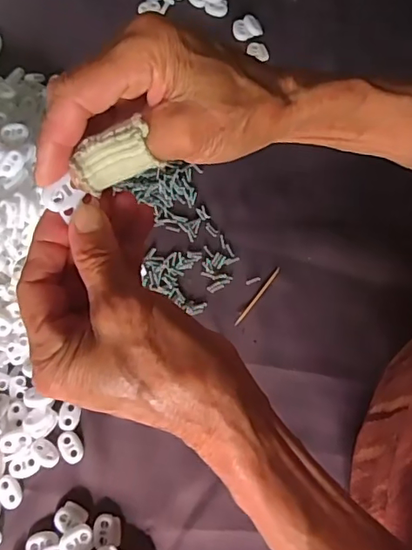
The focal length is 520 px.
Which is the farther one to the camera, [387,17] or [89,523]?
[387,17]

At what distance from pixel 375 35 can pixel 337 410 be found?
36.0 cm

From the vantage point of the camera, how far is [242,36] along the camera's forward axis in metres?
0.491

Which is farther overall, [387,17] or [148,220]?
[387,17]

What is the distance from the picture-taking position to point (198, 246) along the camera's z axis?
43.2cm

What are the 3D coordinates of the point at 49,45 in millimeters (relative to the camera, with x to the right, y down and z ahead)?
(-152, -222, 483)

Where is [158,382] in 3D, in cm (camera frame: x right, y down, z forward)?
(-1.9, 4.1, 20.5)

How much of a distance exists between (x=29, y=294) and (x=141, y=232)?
66 mm

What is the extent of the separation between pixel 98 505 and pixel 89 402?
0.641 feet

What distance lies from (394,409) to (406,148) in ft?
0.598

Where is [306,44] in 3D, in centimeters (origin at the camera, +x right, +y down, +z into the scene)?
(9.7, -22.5, 49.4)

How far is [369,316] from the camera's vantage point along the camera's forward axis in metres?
0.419

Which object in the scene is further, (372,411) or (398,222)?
(398,222)

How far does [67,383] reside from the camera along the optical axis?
208mm

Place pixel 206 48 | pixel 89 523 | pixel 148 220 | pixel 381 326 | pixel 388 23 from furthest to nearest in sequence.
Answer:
pixel 388 23 > pixel 381 326 > pixel 89 523 > pixel 148 220 > pixel 206 48

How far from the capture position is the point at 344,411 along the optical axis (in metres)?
0.399

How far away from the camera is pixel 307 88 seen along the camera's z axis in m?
0.237

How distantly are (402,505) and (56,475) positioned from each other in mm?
233

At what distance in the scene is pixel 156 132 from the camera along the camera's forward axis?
210 millimetres

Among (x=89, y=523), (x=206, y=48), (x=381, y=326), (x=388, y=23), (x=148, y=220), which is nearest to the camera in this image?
(x=206, y=48)

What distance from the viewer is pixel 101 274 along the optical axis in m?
0.216

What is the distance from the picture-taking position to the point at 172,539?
36.8 cm
